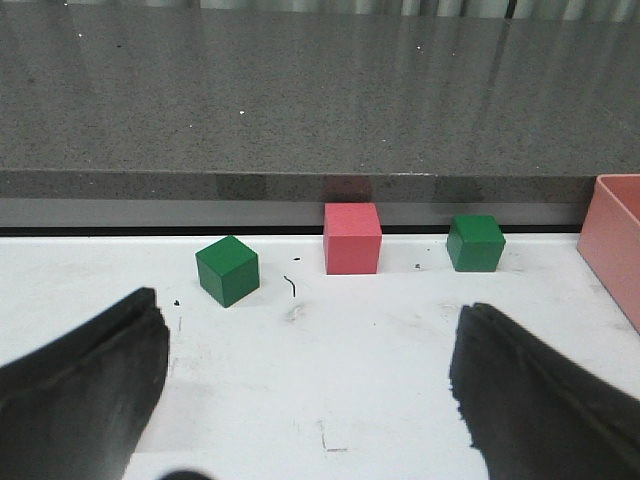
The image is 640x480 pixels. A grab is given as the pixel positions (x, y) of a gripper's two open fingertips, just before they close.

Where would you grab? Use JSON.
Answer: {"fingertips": [[188, 273], [269, 277]]}

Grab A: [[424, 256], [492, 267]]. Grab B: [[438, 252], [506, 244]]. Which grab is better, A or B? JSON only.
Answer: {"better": "B", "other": "slips"}

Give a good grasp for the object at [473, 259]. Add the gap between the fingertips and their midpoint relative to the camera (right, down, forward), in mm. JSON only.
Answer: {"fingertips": [[440, 241], [506, 254]], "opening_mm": 76, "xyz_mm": [182, 36, 589]}

